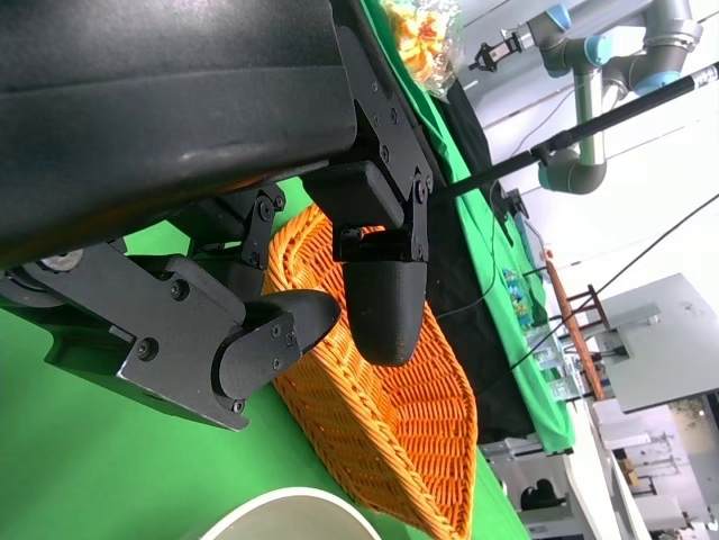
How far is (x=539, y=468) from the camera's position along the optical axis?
8.564ft

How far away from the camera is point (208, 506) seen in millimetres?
266

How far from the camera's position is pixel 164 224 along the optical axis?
0.312 meters

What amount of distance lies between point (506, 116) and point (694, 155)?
755mm

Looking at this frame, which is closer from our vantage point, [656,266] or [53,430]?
[53,430]

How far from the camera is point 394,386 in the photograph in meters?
0.486

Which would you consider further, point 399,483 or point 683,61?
point 683,61

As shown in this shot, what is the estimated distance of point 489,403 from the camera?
1.001 m

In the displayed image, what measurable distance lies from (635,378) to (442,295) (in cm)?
76.4

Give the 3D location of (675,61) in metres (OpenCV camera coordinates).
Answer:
(0.935, -0.634, 1.319)

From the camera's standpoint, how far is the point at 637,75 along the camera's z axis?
4.499ft

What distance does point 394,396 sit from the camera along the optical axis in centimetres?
48.8

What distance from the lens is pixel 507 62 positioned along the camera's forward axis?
4.626 feet

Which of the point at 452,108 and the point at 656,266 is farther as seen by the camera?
the point at 656,266

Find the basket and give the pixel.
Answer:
(382, 417)

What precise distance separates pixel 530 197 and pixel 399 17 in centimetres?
133.8

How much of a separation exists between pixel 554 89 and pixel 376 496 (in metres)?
1.709

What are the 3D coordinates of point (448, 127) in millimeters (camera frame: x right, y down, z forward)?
(195, -341, 1052)
